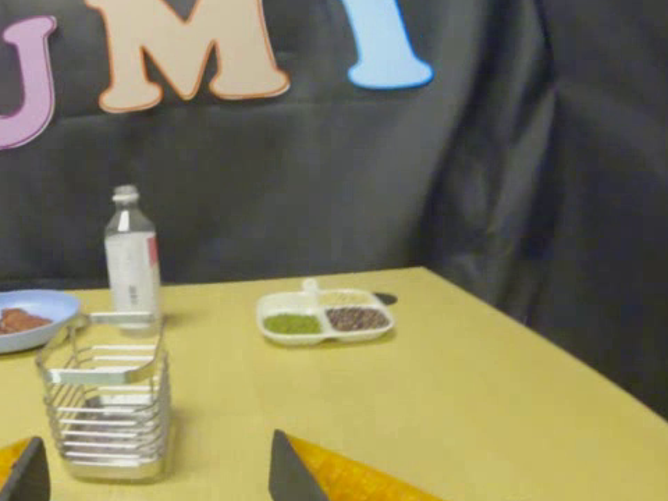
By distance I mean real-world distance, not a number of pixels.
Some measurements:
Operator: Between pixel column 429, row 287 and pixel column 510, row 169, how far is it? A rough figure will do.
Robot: 0.34 meters
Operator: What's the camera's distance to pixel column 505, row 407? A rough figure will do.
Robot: 0.37 meters
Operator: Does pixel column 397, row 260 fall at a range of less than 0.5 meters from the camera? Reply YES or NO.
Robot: NO
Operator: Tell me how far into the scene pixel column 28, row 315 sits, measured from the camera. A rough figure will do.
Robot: 0.50 meters
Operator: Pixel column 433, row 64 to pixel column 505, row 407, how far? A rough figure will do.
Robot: 0.71 meters
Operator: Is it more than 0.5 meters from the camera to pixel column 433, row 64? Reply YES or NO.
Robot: YES
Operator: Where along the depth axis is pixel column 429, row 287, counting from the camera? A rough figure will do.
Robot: 0.73 meters
